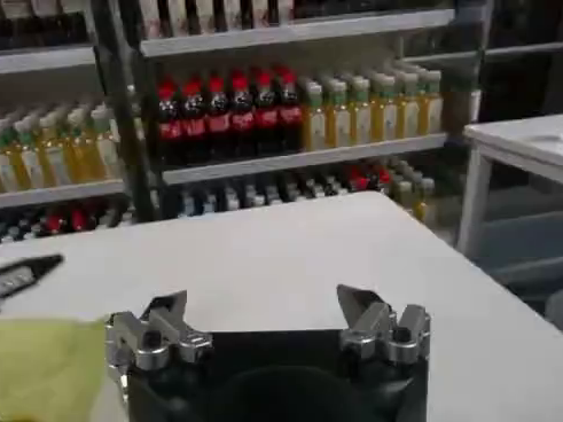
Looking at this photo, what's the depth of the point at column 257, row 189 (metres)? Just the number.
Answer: 1.344
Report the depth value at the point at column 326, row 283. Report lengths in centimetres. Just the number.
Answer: 45.8
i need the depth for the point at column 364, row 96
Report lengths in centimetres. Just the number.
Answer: 116.6
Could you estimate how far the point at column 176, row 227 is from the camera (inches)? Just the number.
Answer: 24.5
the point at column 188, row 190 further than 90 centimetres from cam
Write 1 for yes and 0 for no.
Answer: 1
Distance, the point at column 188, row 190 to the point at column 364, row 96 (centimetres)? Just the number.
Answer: 66.0
